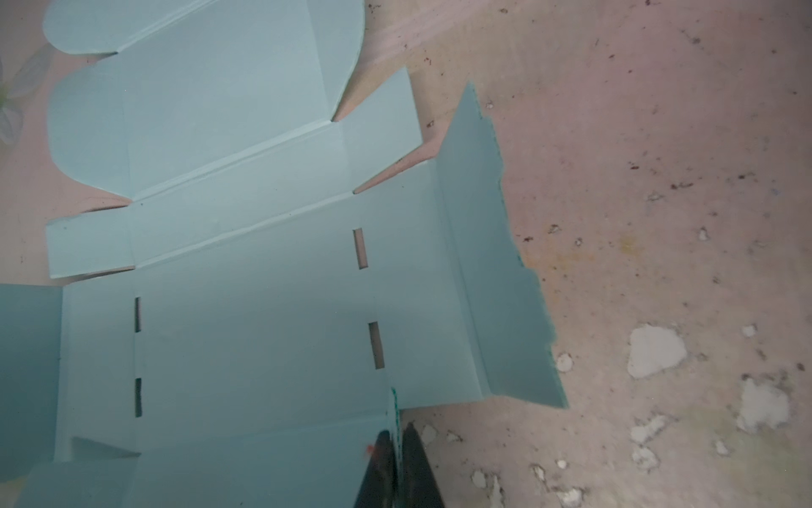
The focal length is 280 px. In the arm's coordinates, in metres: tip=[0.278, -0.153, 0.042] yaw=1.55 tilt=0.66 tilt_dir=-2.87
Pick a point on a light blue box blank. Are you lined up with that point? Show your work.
Light blue box blank: pixel (245, 308)
Going straight down, the gripper lands at: (409, 411)
Gap right in the image: about -0.091 m
Gap up in the image: about 0.045 m
Image right, in the arm's axes = (cos(yaw), sin(yaw)) = (cos(1.55), sin(1.55)) = (0.021, 1.000)
Image up, in the arm's axes = (-sin(yaw), cos(yaw)) = (-1.000, 0.021)
Move = gap right * image right + gap up * image up = -0.091 * (0.021, 1.000) + 0.045 * (-1.000, 0.021) = (-0.047, -0.090) m
Target = tip + move = (0.278, -0.153) + (-0.047, -0.090) = (0.231, -0.243) m
Length of the move = sqrt((-0.047)^2 + (-0.090)^2) = 0.102 m
Lined up (within 0.02 m)? 0.102 >= 0.02, so no
